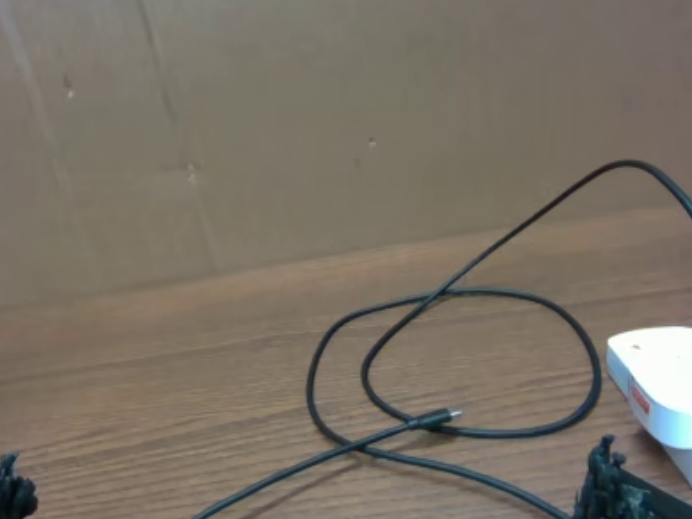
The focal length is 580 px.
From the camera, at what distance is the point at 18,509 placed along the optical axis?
9.1cm

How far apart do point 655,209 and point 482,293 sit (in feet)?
0.76

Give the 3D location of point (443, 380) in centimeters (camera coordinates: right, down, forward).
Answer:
(6.7, 8.5, 41.0)

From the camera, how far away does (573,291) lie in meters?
0.49

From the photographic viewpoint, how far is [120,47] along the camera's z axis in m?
0.56

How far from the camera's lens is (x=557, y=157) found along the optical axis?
0.60m

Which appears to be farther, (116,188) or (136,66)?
(116,188)

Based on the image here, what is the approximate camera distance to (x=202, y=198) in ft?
2.03

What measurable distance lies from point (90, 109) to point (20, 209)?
148 mm

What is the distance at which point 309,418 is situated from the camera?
396mm

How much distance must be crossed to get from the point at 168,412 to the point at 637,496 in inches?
15.52

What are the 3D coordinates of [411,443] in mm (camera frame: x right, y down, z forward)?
(39, 113, 357)

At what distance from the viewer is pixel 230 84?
572 mm

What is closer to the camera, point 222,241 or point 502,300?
point 502,300

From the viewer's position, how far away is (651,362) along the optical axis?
319 mm

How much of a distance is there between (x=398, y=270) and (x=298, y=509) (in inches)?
11.75

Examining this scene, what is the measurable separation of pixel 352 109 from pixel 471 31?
13.1 centimetres

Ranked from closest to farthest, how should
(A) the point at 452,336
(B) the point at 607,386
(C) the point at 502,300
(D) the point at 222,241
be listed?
(B) the point at 607,386
(A) the point at 452,336
(C) the point at 502,300
(D) the point at 222,241

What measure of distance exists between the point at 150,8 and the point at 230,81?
0.10m

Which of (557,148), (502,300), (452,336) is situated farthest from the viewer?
(557,148)

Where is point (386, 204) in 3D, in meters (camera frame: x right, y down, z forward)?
(0.041, -0.058, 0.622)

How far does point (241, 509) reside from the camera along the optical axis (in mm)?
328
